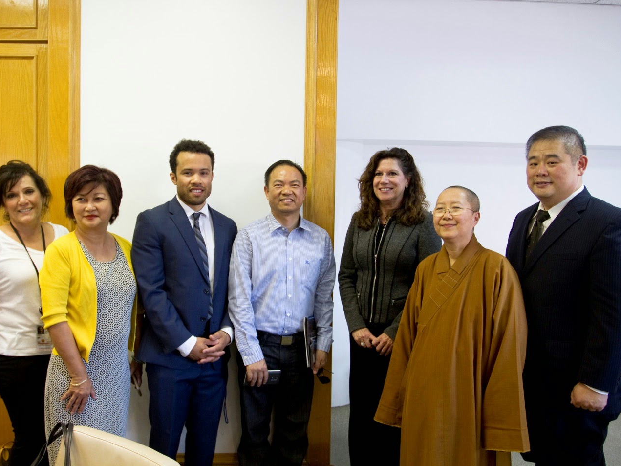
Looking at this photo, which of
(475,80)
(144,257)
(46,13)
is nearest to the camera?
(144,257)

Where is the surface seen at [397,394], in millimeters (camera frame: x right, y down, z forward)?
(361, 672, 1780)

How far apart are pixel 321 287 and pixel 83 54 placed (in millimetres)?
1800

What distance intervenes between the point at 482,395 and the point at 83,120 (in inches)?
92.2

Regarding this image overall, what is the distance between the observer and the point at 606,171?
3.81m

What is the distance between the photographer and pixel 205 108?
7.69 ft

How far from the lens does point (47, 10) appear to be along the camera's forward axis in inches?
90.1

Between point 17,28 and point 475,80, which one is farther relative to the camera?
point 475,80

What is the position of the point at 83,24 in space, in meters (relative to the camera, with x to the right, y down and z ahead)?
(-1.23, -1.13, 2.29)

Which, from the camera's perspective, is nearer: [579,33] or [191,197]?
[191,197]

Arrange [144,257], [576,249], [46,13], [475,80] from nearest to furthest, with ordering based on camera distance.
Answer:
1. [576,249]
2. [144,257]
3. [46,13]
4. [475,80]

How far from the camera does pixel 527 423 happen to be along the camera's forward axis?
1649mm

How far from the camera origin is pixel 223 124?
235 cm

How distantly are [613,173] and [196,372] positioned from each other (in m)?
3.88

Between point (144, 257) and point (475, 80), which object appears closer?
point (144, 257)

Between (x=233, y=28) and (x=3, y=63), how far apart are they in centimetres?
127

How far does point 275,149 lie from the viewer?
7.78ft

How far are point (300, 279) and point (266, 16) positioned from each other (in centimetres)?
145

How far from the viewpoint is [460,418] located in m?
1.56

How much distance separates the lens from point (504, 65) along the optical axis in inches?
139

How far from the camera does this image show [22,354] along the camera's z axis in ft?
6.02

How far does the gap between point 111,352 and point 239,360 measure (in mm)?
645

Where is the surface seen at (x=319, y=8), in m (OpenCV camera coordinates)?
(0.05, -1.24, 2.35)
